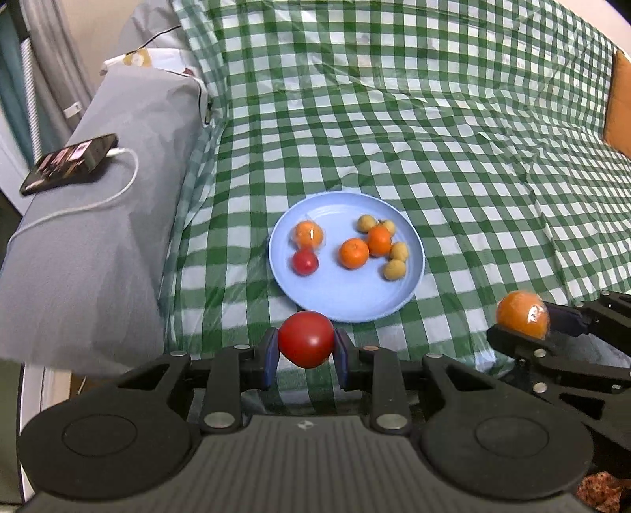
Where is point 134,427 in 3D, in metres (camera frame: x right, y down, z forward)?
(-0.039, 0.037, 0.050)

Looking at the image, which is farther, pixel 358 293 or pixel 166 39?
pixel 166 39

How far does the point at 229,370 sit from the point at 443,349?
0.299 meters

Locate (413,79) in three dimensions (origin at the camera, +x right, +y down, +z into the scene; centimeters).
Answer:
(25.6, -44.0, 57.1)

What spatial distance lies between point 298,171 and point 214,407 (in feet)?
1.434

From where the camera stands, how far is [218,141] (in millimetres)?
514

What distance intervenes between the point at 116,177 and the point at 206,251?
15.2cm

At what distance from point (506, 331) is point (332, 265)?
241mm

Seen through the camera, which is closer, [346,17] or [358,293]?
[358,293]

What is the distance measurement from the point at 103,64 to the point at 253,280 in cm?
54.7

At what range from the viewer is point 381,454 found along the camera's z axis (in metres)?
0.048

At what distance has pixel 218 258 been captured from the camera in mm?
363

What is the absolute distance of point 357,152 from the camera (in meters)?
0.493

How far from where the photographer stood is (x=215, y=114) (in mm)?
517

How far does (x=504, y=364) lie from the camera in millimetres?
302

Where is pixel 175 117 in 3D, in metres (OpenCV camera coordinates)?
(-0.209, -0.231, 0.394)

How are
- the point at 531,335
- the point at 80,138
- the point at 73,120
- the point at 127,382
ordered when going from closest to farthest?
the point at 127,382, the point at 531,335, the point at 80,138, the point at 73,120

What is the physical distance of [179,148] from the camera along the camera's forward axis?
0.399 metres

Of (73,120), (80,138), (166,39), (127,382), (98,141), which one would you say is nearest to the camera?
(127,382)

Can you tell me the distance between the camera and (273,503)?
3.6 cm

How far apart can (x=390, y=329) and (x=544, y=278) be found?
0.278 m

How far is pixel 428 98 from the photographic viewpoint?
22.50 inches

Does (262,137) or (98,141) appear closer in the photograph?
(98,141)
